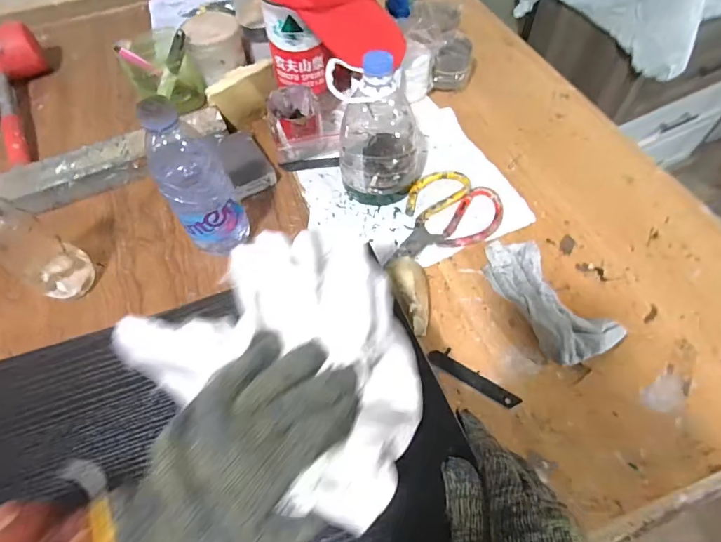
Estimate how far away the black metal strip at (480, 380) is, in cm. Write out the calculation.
Opposite edges: (431, 351), (520, 403)
Actual size ≈ 10.4 cm
Apparent size = sqrt((520 - 431)^2 + (403 - 351)^2) = 103 px
Focal length ≈ 410 px
Depth = focal length * actual size / apparent size = 410 * 10.4 / 103 = 41.4 cm
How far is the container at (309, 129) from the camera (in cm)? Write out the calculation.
Opposite edges: (301, 85), (301, 160)
Actual size ≈ 10.3 cm
Apparent size = 160 - 85 = 75 px
Depth = focal length * actual size / apparent size = 410 * 10.3 / 75 = 56.3 cm
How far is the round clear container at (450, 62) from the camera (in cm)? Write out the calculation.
Opposite edges: (455, 35), (455, 91)
Actual size ≈ 8.4 cm
Apparent size = 91 - 35 = 56 px
Depth = focal length * actual size / apparent size = 410 * 8.4 / 56 = 61.5 cm
